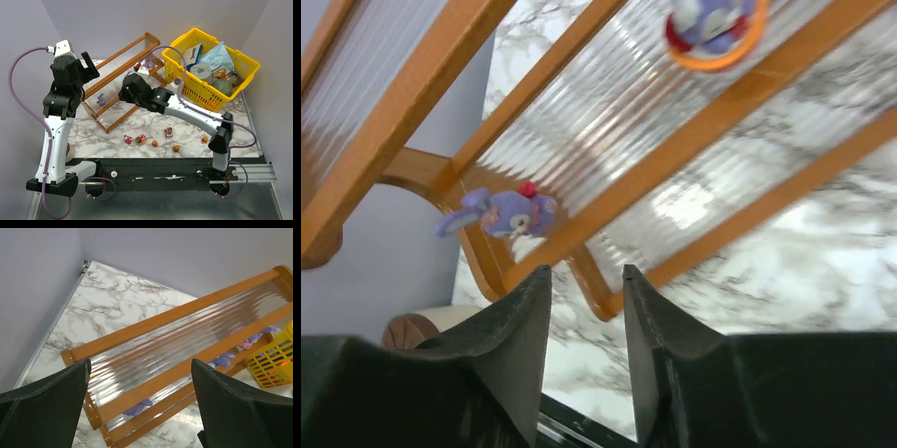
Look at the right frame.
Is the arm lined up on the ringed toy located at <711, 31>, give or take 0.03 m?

no

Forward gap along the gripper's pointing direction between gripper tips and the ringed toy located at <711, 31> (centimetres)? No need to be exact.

Close to 9 cm.

